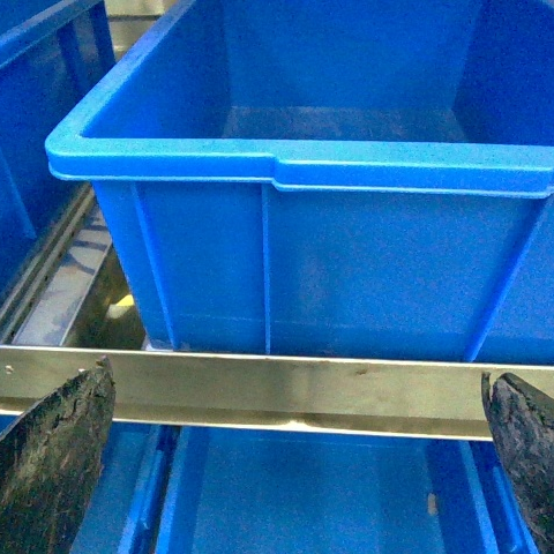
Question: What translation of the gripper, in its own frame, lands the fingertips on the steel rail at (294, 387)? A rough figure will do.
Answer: 1 cm to the right, then 14 cm down, then 14 cm forward.

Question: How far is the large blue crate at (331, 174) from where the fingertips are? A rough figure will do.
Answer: 12 cm.

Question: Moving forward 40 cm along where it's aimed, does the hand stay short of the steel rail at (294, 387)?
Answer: No.

